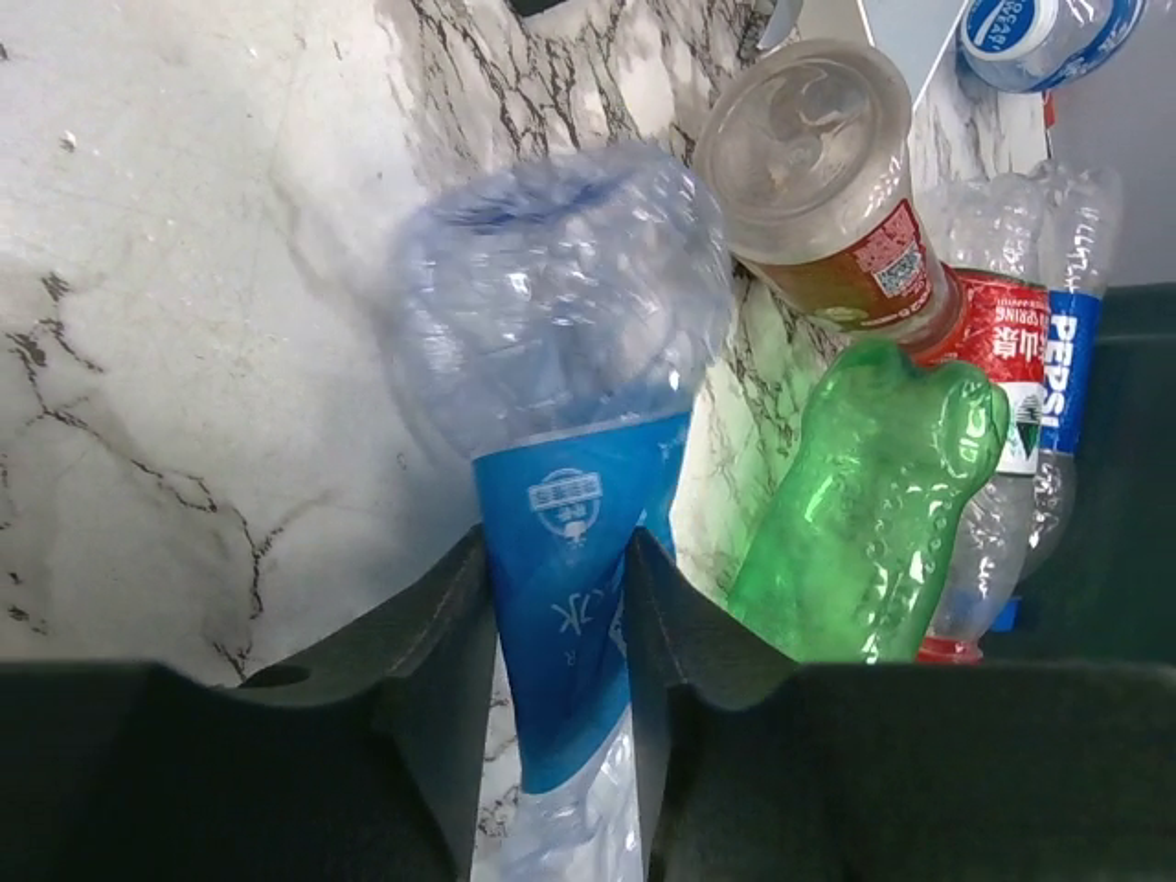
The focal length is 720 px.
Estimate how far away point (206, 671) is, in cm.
12.8
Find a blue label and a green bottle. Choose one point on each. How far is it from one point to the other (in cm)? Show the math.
Blue label: pixel (1075, 313), depth ≈ 34.5 cm
Green bottle: pixel (842, 574), depth ≈ 21.4 cm
Difference across the image ≈ 19.0 cm
Depth difference = 34.5 − 21.4 = 13.1 cm
Straight-line distance = √(difference across the image² + depth difference²) = √(19.0² + 13.1²) = 23.1 cm
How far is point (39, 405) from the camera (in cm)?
10.6
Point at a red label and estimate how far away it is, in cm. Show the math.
Pixel: (868, 285)
Opposite edges: (796, 308), (925, 250)
Size in the image = √((925 − 796)² + (308 − 250)²) = 141 px
Real size ≈ 3.7 cm
Depth = focal length × real size ÷ size in the image = 720 × 3.7 ÷ 141 = 18.9 cm
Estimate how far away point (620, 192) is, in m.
0.145
